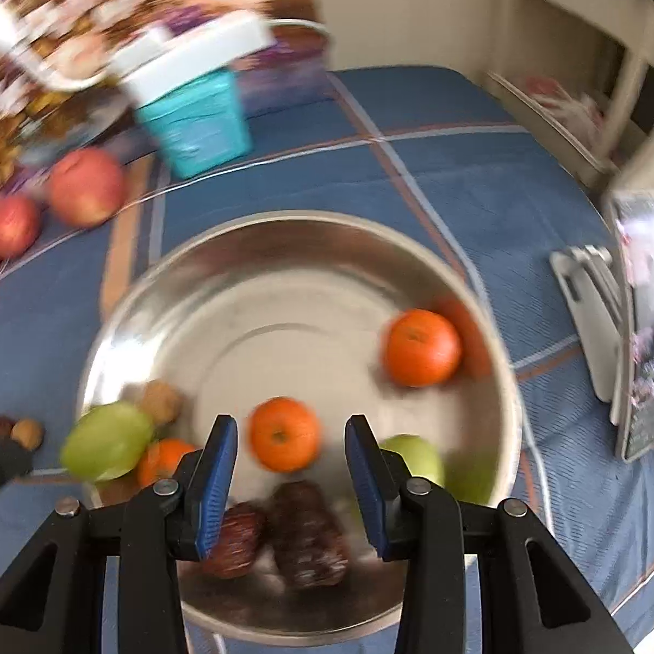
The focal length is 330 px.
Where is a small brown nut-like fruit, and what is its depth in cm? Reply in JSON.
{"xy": [28, 432], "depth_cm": 18.5}
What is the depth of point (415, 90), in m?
0.282
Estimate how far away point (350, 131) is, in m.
0.259
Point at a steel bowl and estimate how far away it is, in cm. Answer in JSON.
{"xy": [269, 305], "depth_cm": 20.2}
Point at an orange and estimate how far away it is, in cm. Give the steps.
Pixel: (282, 427)
Opposite edges: (284, 397), (284, 472)
Apparent size = 472 - 397 = 75 px
Physical size ~ 3.6 cm
Depth = focal length * physical size / apparent size = 330 * 3.6 / 75 = 15.8 cm
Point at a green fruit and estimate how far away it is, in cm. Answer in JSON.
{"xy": [104, 447], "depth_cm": 13.9}
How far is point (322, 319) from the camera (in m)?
0.195
